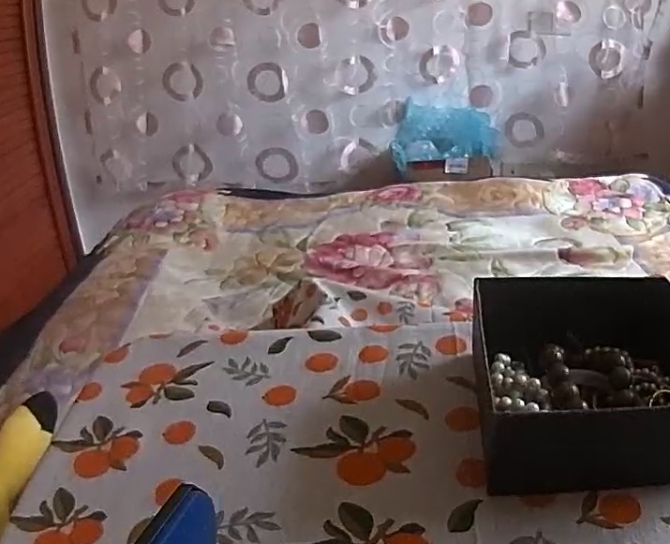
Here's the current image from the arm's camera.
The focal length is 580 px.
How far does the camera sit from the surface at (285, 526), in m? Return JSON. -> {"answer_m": 0.264}
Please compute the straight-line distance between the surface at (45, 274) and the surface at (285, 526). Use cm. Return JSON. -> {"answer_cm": 110.6}
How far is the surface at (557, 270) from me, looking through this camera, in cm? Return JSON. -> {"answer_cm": 106.4}
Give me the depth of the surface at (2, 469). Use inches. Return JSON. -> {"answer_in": 22.0}
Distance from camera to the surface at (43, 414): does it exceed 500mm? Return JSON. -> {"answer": true}
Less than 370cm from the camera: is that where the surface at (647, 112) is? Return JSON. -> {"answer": true}
